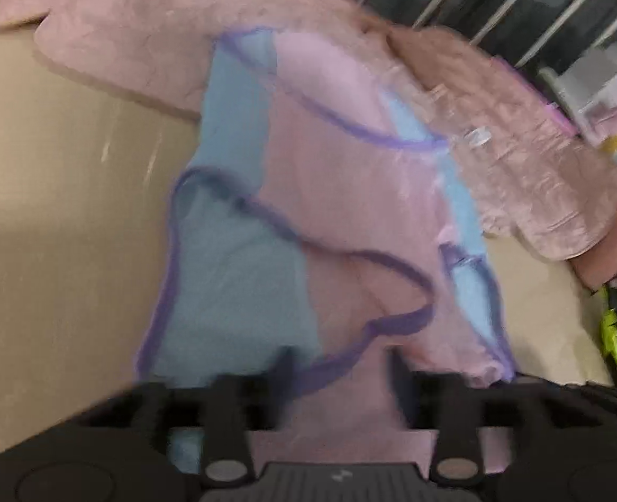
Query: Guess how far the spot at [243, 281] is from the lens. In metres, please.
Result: About 0.191 metres
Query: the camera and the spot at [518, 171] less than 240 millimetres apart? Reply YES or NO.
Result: NO
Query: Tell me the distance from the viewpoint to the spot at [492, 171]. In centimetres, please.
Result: About 52.7 centimetres
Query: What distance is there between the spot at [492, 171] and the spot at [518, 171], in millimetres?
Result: About 79 millimetres
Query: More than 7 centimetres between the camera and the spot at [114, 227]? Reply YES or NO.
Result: YES
